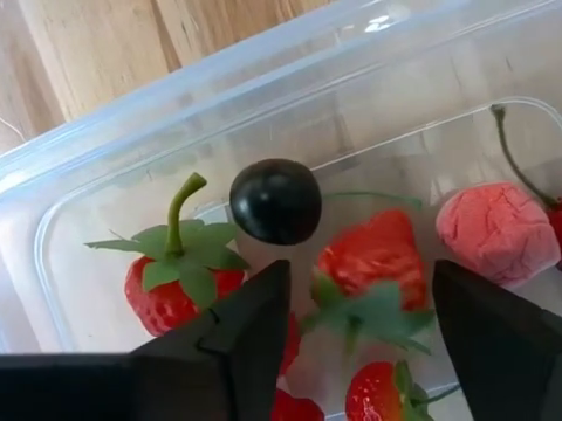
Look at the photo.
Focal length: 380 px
Carrying the dark berry to the strawberries means a horizontal move to the right in the frame.
Gripper direction (vertical, image) to get closer to the dark berry: up.
